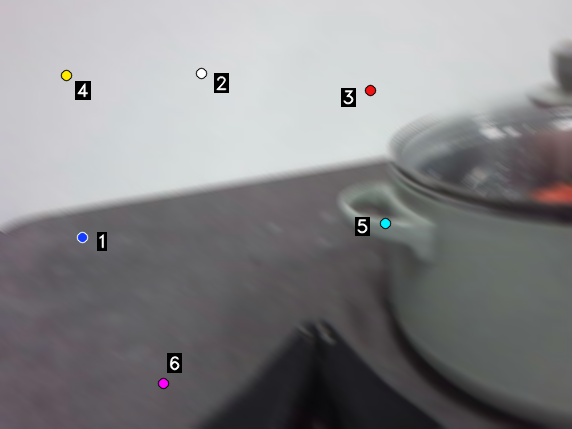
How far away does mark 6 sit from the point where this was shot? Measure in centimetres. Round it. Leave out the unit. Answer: 38
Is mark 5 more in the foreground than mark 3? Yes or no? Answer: yes
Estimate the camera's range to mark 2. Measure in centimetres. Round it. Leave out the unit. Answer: 75
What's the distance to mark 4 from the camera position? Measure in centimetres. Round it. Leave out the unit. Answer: 74
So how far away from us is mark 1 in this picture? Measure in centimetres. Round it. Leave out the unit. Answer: 68
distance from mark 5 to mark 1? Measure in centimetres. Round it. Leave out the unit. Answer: 51
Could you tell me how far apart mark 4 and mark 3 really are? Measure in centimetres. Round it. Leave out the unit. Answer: 43
